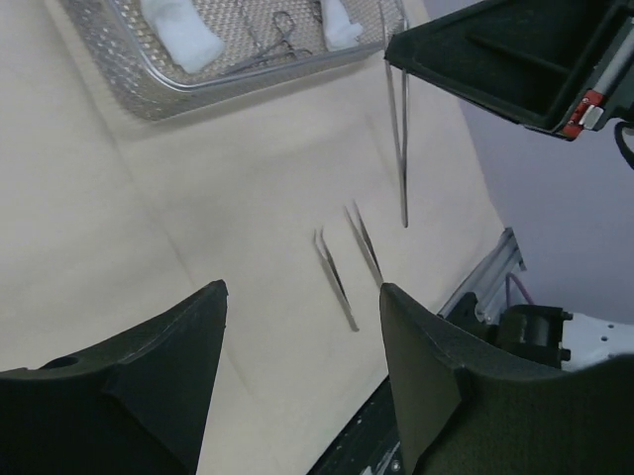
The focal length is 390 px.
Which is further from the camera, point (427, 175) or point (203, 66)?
point (427, 175)

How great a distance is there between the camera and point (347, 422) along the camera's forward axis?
391 mm

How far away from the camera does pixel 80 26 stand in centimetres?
26.3

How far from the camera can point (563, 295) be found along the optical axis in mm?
724

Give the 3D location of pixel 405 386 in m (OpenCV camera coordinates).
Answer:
(0.023, 0.039, 0.106)

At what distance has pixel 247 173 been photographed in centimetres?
35.2

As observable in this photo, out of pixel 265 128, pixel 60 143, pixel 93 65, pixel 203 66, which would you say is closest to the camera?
pixel 60 143

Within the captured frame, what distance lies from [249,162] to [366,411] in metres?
0.281

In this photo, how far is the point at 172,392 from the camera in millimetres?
95

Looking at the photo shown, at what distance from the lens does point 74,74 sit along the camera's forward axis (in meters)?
0.267

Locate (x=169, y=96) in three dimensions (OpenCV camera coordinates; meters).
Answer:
(-0.099, -0.096, 0.254)

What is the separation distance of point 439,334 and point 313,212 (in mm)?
314

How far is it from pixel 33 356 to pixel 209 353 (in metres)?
0.174

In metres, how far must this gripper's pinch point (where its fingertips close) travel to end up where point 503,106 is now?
0.128

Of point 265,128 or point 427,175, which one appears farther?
point 427,175

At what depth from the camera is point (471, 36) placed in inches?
6.98

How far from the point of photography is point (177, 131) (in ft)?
1.026

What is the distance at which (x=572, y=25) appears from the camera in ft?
0.562

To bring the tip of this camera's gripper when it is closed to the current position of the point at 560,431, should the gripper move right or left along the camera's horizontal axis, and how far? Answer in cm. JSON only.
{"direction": "right", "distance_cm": 3.4}

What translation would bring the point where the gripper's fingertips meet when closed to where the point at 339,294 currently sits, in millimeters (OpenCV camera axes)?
(27, 36, 260)

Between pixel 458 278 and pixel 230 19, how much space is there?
452 mm

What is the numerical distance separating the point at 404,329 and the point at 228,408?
0.808 ft

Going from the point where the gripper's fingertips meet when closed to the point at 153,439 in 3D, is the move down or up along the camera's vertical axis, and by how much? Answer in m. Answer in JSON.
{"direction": "down", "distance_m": 0.024}

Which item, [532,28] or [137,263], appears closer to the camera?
[532,28]

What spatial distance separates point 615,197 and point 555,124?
0.567m

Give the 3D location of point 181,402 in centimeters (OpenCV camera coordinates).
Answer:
(-3.6, 4.2, 10.1)

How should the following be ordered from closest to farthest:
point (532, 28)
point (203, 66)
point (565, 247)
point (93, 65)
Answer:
point (532, 28) < point (93, 65) < point (203, 66) < point (565, 247)
